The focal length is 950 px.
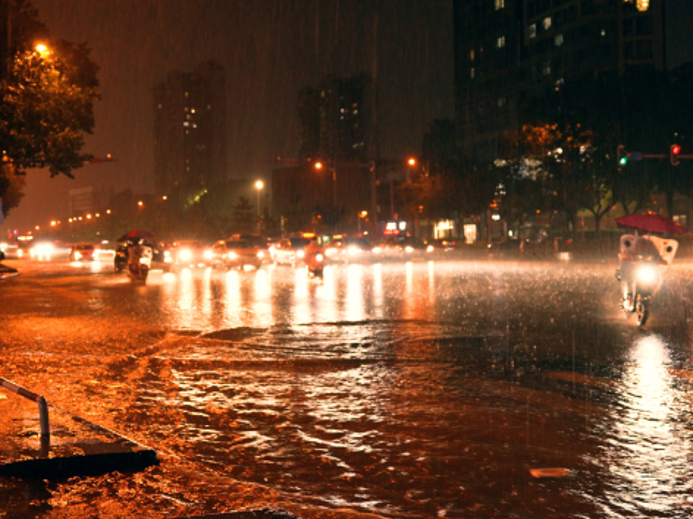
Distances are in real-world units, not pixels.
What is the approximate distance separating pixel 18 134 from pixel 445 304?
1127 inches

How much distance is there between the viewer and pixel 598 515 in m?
5.63

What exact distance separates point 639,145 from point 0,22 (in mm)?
42430

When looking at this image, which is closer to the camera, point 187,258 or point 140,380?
point 140,380

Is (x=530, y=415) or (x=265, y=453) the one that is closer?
(x=265, y=453)

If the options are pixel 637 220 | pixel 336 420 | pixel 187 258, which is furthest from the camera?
pixel 187 258

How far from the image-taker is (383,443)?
7674mm

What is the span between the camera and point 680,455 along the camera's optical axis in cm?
711

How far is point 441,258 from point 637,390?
175ft

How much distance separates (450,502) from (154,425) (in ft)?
11.4

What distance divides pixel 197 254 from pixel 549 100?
29870mm

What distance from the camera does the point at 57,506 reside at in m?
5.89

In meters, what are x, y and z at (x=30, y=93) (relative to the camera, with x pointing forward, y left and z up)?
(44.30, 14.63, 7.70)

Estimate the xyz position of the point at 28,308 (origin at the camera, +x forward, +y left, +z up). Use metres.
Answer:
(23.03, 7.65, -1.19)

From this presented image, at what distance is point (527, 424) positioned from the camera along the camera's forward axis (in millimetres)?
8362

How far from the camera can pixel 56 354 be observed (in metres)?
13.9

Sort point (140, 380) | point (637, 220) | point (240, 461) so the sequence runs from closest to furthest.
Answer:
point (240, 461) → point (140, 380) → point (637, 220)

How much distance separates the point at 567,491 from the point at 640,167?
62029 mm

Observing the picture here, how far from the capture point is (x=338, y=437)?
791 cm

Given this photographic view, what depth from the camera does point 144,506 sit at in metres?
5.89

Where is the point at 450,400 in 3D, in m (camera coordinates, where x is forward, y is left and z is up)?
(9.60, -1.05, -1.43)

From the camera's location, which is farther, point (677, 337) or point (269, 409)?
point (677, 337)

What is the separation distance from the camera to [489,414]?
8865mm
